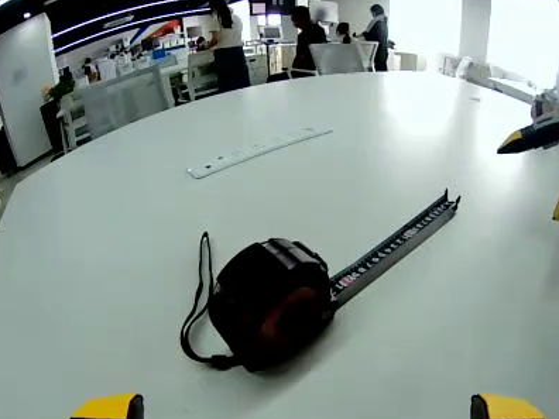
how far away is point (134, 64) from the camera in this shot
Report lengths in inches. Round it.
169 inches.
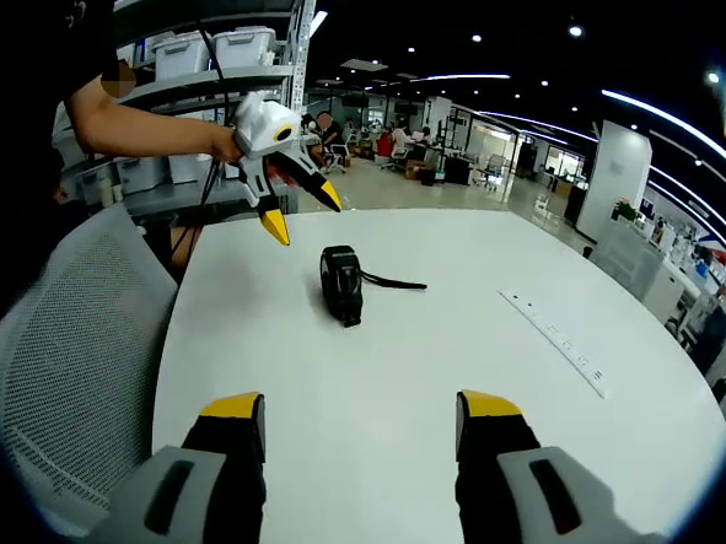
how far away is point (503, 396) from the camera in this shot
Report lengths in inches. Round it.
10 inches.
